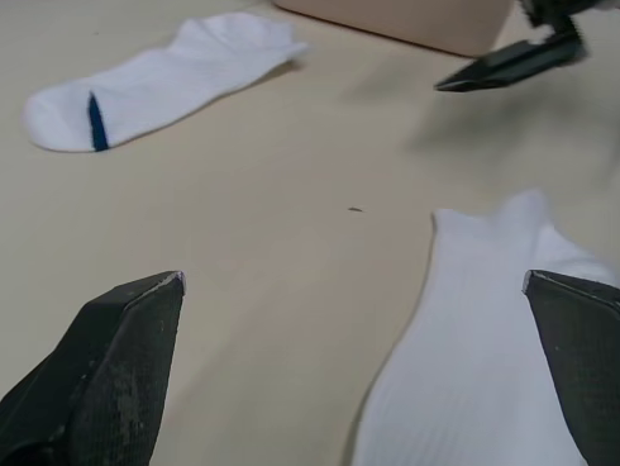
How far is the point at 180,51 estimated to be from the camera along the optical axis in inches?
15.07

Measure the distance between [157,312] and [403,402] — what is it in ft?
0.431

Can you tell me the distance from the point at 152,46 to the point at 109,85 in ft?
0.264

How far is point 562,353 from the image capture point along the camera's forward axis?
87 millimetres

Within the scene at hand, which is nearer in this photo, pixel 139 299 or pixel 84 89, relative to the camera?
pixel 139 299

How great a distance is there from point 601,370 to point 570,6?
0.832 ft

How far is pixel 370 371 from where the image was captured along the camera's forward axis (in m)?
0.198

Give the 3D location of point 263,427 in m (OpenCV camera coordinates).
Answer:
(-0.017, 0.070, 0.177)

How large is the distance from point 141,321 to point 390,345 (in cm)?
14.9

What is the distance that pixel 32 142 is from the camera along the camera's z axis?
30.1 cm

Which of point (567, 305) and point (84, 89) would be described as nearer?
point (567, 305)

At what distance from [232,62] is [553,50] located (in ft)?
0.736

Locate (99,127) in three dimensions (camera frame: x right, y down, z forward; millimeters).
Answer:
(-129, -64, 304)

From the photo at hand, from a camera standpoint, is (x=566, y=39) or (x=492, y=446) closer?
(x=492, y=446)

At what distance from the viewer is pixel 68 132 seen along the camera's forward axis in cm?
30.4

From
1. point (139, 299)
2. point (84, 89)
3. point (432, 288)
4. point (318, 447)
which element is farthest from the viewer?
point (84, 89)

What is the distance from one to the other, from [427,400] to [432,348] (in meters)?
0.026

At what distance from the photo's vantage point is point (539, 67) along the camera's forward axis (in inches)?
10.78

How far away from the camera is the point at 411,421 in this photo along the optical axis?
183 millimetres

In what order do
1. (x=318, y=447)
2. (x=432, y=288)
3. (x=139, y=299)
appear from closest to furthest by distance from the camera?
(x=139, y=299) < (x=318, y=447) < (x=432, y=288)

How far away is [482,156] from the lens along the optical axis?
33.0cm

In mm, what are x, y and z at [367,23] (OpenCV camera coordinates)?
(51, -185, 440)

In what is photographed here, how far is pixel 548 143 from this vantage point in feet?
1.161
